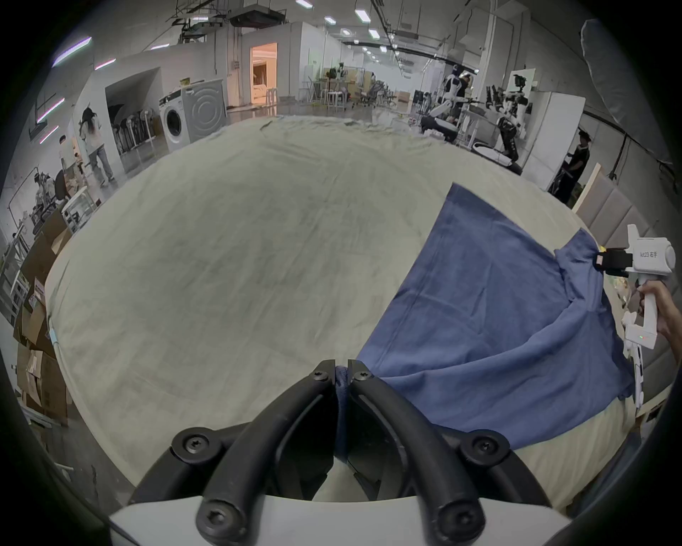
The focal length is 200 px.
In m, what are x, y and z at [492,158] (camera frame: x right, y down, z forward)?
(1.841, -1.395, 1.740)

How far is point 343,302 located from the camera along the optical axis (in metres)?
0.177

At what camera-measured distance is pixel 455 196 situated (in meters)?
0.310

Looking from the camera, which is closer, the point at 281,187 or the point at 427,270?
the point at 427,270

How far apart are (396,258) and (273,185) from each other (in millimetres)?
223

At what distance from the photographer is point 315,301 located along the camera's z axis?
0.573ft

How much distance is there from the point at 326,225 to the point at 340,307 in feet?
0.364

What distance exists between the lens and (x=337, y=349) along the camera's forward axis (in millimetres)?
150

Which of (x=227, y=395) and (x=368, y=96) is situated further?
(x=368, y=96)

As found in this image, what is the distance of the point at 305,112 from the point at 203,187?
4750 millimetres

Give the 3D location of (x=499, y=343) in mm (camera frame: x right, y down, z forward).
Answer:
(155, 69, 151)

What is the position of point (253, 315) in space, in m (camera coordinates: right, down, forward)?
(-0.075, 0.036, 0.161)

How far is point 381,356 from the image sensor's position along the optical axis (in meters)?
0.146

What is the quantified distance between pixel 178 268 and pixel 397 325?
0.779 feet

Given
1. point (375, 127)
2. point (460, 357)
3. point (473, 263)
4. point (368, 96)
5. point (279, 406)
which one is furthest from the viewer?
point (368, 96)

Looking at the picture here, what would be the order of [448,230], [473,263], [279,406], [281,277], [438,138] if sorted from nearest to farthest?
1. [279,406]
2. [281,277]
3. [473,263]
4. [448,230]
5. [438,138]

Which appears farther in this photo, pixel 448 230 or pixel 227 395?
pixel 448 230

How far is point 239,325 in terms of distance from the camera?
0.154 metres

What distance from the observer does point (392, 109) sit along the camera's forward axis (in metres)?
4.602

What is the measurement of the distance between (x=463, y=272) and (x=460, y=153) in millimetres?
699

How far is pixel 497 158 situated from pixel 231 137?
273.5 centimetres

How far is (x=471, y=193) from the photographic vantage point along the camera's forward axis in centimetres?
31.8

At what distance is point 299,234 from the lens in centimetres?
22.5
